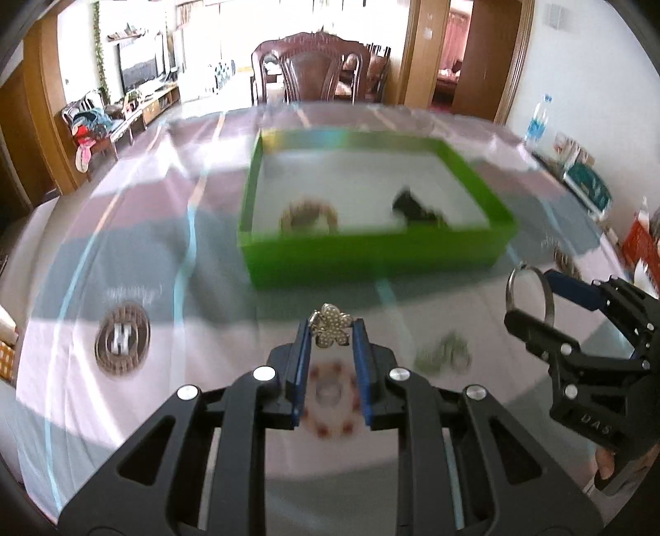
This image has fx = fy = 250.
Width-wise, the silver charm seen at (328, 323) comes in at 0.7 in.
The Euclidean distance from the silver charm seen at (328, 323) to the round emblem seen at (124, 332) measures 8.8 in.
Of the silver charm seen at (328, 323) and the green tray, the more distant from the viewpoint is the green tray.
